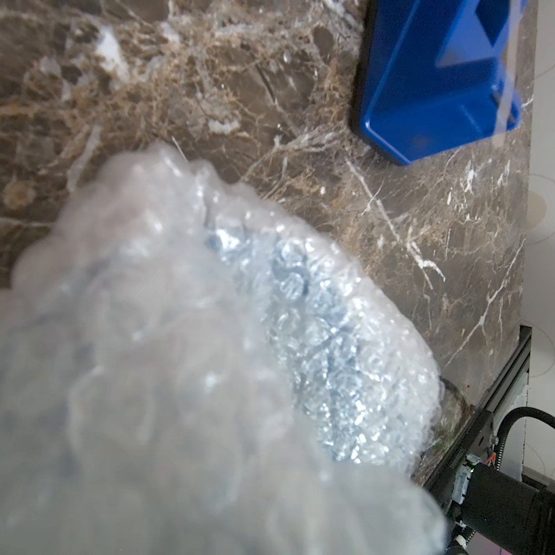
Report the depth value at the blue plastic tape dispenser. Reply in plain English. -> Seen from the camera, the blue plastic tape dispenser lies at a depth of 15.1 centimeters.
